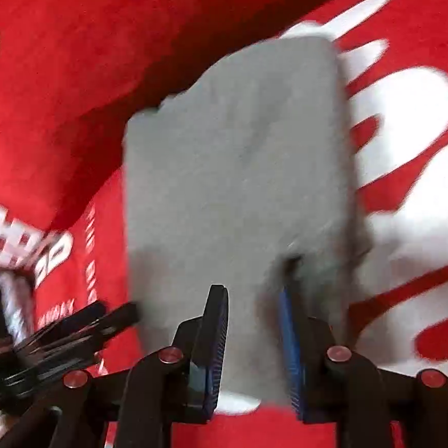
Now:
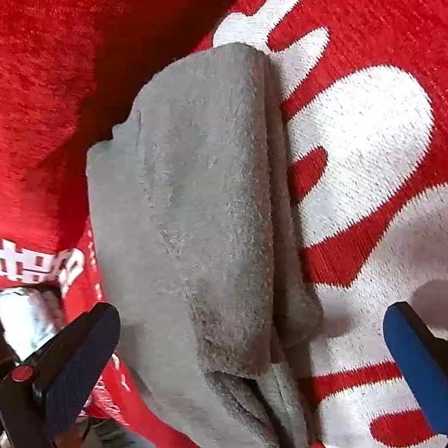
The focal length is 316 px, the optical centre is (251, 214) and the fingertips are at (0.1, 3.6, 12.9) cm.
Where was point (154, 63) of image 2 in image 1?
[228, 47]
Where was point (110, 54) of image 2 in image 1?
[197, 28]
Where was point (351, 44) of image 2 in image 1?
[403, 52]
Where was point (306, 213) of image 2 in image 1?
[361, 161]
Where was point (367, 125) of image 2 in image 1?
[412, 103]
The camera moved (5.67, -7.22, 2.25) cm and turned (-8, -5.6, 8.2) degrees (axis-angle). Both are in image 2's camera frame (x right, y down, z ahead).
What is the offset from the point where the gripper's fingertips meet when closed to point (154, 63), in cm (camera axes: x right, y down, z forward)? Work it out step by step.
In image 1: (228, 47)
Lens distortion: too large to triangulate
Depth: about 23.1 cm
Right of the camera: about -8.0 cm
Down from the camera: about -12.5 cm
From the fingertips = (right, down, depth) - fingertips = (-8.0, -12.5, 23.1) - (0.1, 3.6, 12.9) = (-8.1, -16.1, 10.2) cm
Would the fingertips close on that exact spot? no
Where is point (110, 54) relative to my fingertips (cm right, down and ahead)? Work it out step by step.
In image 1: (197, 28)
Lens distortion: too large to triangulate
Depth: about 20.1 cm
Right of the camera: about -10.7 cm
Down from the camera: about -12.1 cm
From the fingertips = (right, down, depth) - fingertips = (-10.7, -12.1, 20.1) - (0.1, 3.6, 12.9) = (-10.8, -15.7, 7.2) cm
Would the fingertips close on that exact spot? no
